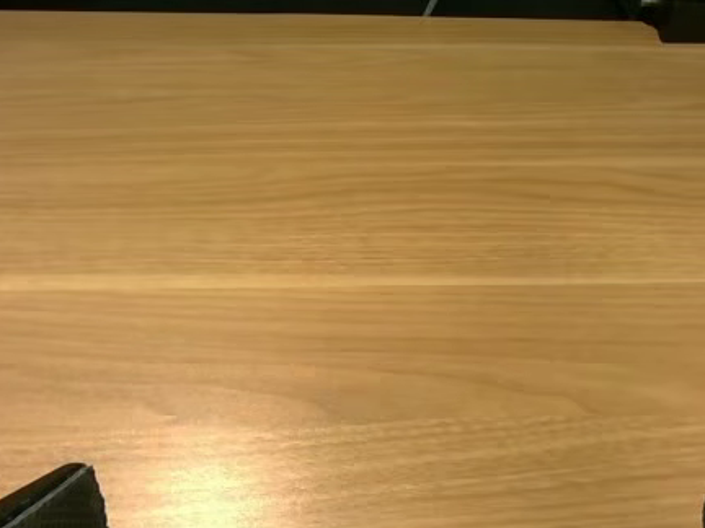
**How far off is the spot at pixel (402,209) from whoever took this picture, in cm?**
about 35.8 cm

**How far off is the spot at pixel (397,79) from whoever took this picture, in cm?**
about 48.0 cm

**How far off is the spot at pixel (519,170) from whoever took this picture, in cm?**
about 38.6 cm

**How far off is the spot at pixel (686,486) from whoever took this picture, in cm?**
about 22.4 cm

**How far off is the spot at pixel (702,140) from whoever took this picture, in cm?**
about 41.1 cm

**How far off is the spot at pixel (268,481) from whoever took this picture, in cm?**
about 23.2 cm

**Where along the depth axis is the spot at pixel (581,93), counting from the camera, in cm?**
about 46.3 cm

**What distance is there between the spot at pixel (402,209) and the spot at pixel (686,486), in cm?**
about 19.9 cm

